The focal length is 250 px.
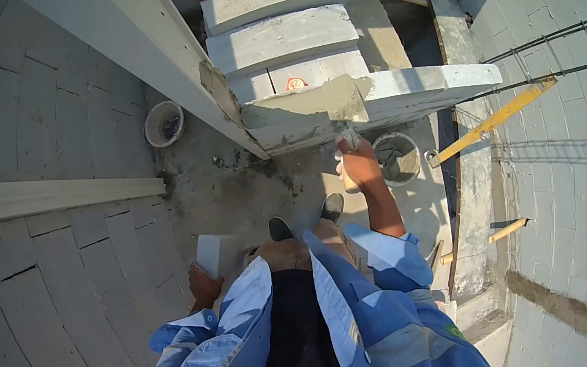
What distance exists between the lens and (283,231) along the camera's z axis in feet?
4.40

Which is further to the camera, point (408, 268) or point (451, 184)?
point (451, 184)

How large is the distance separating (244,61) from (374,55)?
35.41 inches

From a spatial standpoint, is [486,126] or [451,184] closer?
[486,126]

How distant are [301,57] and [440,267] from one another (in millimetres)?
1491

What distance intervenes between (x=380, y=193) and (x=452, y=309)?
1579mm

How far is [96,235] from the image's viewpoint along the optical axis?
0.70 meters

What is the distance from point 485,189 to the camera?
127.7 centimetres

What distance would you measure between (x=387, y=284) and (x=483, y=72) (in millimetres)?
754

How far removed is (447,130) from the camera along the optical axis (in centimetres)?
232.6

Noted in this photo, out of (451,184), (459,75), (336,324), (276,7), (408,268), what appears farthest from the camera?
(451,184)

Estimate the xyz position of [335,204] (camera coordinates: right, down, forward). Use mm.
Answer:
(229, 116, 1349)

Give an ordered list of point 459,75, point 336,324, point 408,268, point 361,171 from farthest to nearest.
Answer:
1. point 459,75
2. point 361,171
3. point 408,268
4. point 336,324

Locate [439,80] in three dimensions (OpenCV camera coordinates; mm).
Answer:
(425, -310, 600)

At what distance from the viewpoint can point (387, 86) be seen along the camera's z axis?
0.59m

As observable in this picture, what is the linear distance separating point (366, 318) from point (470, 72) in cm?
78.2

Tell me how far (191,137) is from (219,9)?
0.78 metres

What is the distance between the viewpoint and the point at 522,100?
1.963 feet

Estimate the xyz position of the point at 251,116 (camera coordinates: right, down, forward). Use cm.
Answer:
(-10.5, -16.3, 59.5)

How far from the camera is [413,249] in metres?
0.38

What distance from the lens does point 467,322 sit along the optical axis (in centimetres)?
161.1

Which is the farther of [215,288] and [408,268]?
[215,288]

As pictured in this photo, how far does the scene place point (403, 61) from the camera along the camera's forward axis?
133.8cm
